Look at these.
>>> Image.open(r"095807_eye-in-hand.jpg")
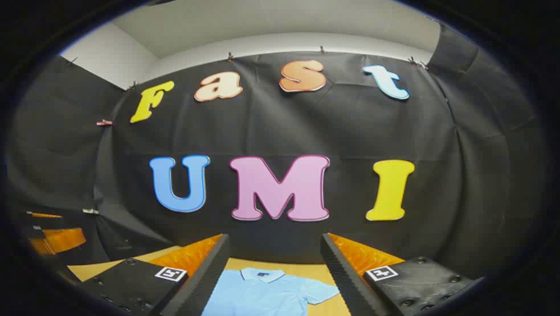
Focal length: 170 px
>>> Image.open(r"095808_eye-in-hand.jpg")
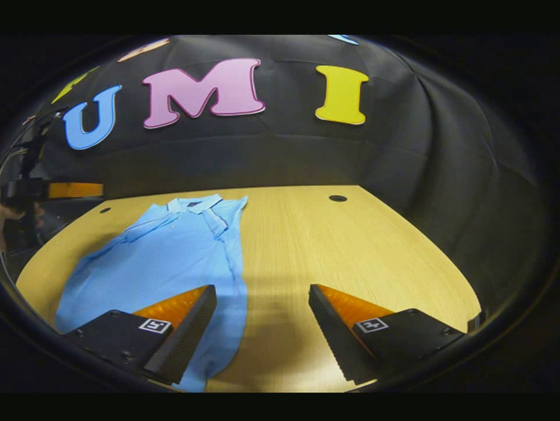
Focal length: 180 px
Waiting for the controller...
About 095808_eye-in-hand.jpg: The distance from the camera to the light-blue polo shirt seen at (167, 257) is 280 millimeters.
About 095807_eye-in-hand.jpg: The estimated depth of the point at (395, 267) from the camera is 58 millimeters.
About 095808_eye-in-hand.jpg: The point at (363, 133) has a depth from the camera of 508 millimeters.
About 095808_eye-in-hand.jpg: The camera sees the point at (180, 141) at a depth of 467 millimeters.
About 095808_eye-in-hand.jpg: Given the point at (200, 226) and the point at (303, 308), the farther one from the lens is the point at (200, 226).
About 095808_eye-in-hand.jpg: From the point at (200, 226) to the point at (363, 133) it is 621 millimeters.
